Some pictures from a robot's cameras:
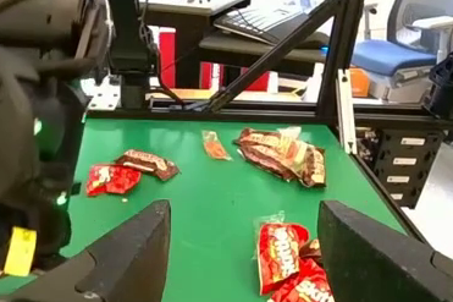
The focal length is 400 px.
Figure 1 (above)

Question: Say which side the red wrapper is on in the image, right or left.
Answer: left

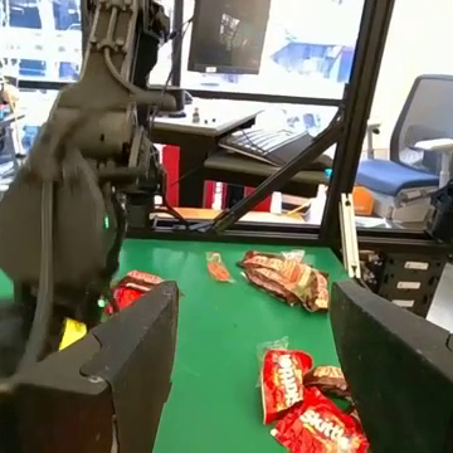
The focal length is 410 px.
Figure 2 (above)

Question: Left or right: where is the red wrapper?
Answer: right

